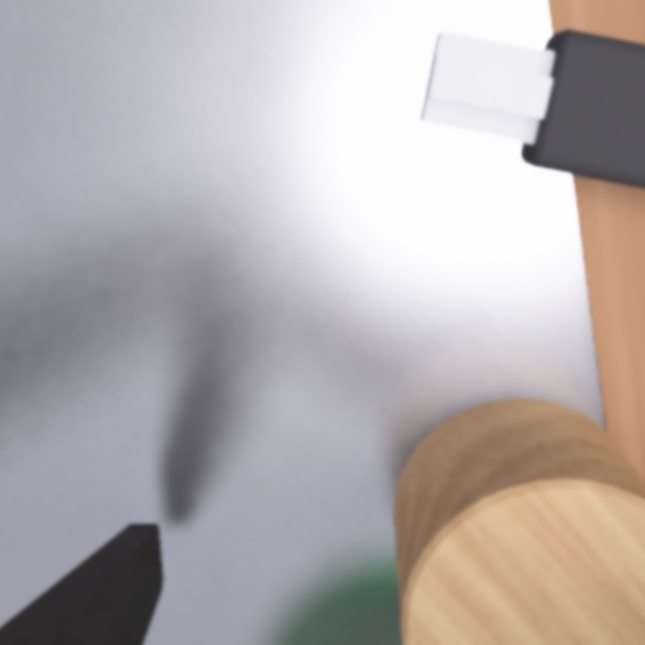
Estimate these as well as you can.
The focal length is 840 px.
Q1. Which is closer to the gripper's jaws: the cylinder at column 538, row 538, or the plug at column 644, row 115?
A1. cylinder

